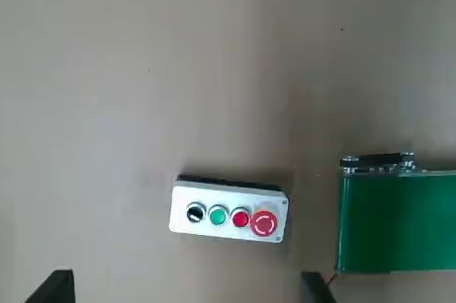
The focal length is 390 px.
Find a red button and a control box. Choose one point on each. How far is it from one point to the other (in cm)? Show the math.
Red button: pixel (264, 222), depth: about 54.7 cm
Control box: pixel (242, 211), depth: about 55.5 cm
Difference in the image plane: about 3.4 cm
Depth difference = 55.5 - 54.7 = 0.8 cm
Total distance = sqrt(difference in the image plane^2 + depth difference^2) = sqrt(3.4^2 + 0.8^2) = 3.5 cm
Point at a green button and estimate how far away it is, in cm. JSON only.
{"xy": [219, 214], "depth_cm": 55.3}
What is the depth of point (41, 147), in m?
0.61
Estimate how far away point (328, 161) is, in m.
0.62
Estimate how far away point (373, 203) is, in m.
0.57
